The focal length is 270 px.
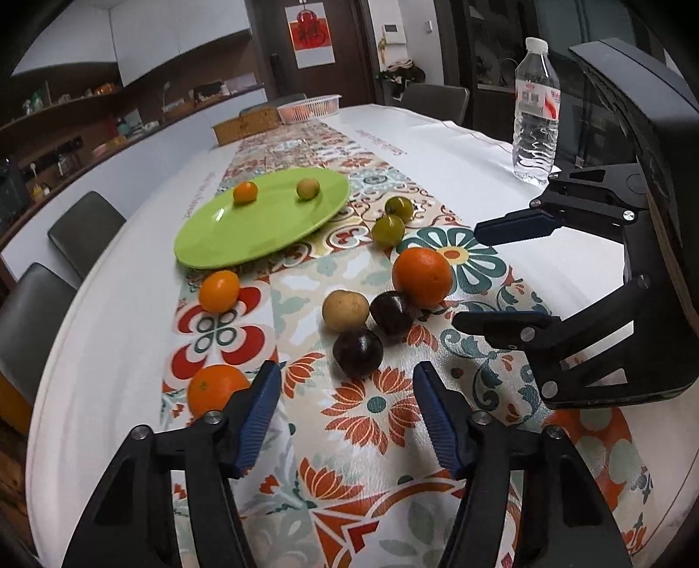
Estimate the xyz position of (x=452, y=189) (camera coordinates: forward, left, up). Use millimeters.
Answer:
(294, -131, 132)

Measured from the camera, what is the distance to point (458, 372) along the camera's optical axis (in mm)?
142

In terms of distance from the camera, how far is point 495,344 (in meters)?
0.12

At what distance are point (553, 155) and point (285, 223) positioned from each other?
38.2 cm

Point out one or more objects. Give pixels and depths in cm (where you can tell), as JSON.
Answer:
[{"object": "patterned runner", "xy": [376, 410], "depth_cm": 13.5}, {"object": "water bottle", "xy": [534, 109]}, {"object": "green plate", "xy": [262, 222], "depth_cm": 29.2}, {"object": "orange", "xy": [215, 389], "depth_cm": 12.3}]

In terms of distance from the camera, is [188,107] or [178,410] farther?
[188,107]

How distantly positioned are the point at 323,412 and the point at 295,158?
483 millimetres

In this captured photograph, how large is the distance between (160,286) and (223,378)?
19.9 cm

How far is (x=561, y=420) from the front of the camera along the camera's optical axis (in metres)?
0.10

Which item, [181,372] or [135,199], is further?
[135,199]

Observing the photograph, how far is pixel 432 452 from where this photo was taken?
11.4cm

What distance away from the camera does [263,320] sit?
19.3 cm

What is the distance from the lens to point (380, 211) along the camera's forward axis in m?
0.28

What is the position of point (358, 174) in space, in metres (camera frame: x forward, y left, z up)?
(0.360, -0.018, 0.177)

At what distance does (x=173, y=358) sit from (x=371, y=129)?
654 millimetres

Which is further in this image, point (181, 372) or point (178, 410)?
point (181, 372)

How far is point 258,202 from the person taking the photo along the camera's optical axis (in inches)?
13.13

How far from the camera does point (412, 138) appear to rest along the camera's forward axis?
484mm
